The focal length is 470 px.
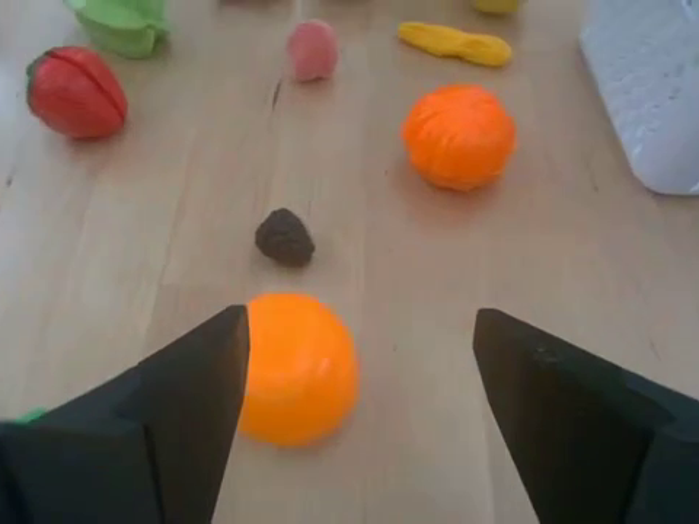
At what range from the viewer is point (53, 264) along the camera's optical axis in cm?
21.6

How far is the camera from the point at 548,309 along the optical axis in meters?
0.211

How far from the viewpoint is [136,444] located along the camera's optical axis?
56mm

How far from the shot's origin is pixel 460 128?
21.4 cm

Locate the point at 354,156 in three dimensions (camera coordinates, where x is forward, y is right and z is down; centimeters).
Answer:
(25.0, 0.2, -5.6)

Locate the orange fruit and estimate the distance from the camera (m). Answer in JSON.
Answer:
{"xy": [296, 368], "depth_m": 0.149}

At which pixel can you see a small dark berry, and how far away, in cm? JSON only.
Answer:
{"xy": [284, 237], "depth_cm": 20.6}

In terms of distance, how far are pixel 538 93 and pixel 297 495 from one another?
24.2cm

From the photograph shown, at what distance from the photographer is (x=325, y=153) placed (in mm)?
251

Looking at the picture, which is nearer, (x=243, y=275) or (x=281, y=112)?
(x=243, y=275)

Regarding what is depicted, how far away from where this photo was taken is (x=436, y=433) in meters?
0.185

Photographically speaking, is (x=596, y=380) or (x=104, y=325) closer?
(x=596, y=380)

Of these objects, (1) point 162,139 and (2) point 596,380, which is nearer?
(2) point 596,380

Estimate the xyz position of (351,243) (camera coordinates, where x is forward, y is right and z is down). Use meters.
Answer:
(0.225, 0.001, -0.009)

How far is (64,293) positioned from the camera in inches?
8.24

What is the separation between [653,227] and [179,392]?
0.775 ft

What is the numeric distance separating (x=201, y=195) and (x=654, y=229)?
0.719 feet

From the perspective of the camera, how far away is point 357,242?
0.739 ft

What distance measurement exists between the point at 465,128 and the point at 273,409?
146 mm
